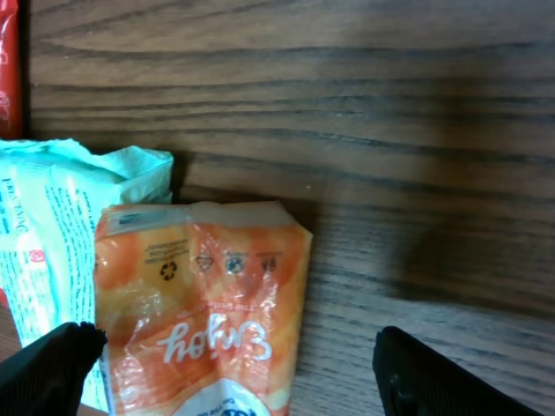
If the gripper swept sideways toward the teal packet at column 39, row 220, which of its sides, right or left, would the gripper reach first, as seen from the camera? Right.
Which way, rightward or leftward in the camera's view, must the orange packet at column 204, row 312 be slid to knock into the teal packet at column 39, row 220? Leftward.
